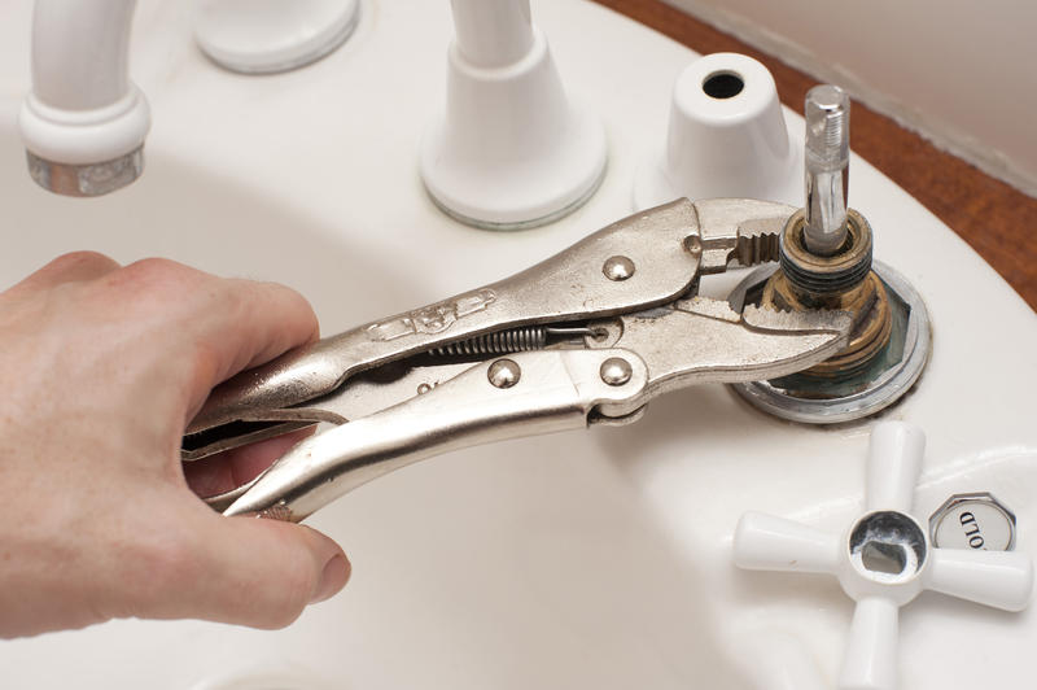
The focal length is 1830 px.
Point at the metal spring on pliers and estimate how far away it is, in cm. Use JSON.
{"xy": [510, 341], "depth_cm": 44.1}
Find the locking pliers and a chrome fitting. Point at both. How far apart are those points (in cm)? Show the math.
Locking pliers: pixel (519, 359), depth ≈ 43.1 cm
Chrome fitting: pixel (86, 174), depth ≈ 41.5 cm
Difference across the image ≈ 10.7 cm
Depth difference = 43.1 - 41.5 = 1.6 cm
Straight-line distance = √(difference across the image² + depth difference²) = √(10.7² + 1.6²) = 10.8 cm
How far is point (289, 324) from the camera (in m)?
0.447
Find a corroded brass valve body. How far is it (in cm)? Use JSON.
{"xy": [841, 287], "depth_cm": 41.6}
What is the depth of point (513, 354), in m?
0.433
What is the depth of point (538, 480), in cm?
48.9
